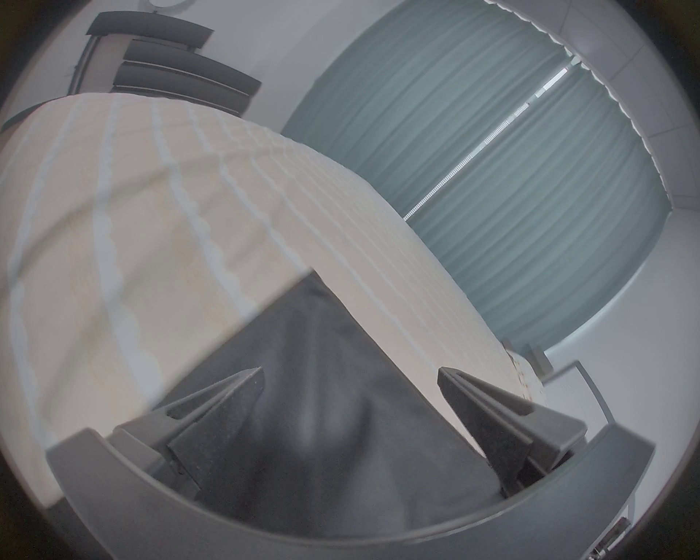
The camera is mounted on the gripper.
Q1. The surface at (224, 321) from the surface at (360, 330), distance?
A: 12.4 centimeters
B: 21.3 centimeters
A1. A: 12.4 centimeters

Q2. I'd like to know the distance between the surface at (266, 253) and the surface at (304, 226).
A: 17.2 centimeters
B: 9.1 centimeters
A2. B: 9.1 centimeters

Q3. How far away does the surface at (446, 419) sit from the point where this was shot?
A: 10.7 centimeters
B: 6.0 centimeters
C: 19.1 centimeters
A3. C: 19.1 centimeters

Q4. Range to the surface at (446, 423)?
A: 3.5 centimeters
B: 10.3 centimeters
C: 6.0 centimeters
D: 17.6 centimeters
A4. D: 17.6 centimeters

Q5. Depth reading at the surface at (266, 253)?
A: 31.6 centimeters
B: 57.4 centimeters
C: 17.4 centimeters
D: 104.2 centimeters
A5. C: 17.4 centimeters

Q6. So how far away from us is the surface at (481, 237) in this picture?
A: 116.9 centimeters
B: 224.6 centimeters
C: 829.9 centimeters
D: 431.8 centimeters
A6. A: 116.9 centimeters

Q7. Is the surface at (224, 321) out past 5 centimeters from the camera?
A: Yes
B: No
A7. A: Yes

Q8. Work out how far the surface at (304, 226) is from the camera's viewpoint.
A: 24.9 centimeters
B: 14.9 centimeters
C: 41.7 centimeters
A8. A: 24.9 centimeters

